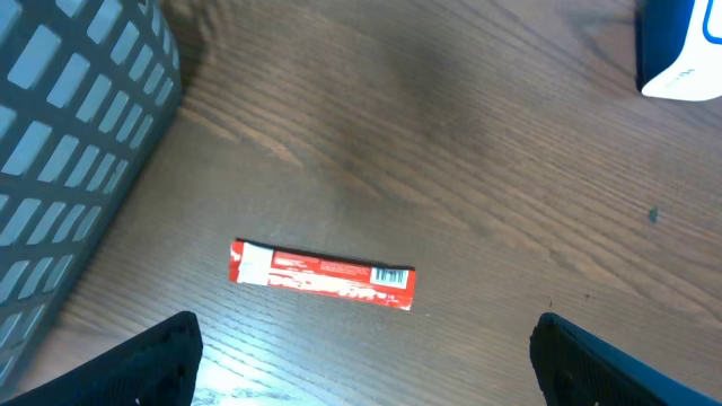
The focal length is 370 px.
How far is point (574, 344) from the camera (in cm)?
7.6
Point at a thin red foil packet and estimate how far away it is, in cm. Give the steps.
Pixel: (266, 265)
Opposite edges: (231, 259), (413, 289)
Apparent span = √((413 − 231)² + (289 − 259)²) = 184 px
Physical span ≈ 15.9 cm
Depth = focal length × physical span / apparent span = 370 × 15.9 / 184 = 32.0 cm
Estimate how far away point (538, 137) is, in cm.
35.9
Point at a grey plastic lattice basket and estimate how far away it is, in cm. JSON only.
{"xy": [91, 78], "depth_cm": 19.5}
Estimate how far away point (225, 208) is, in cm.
31.6
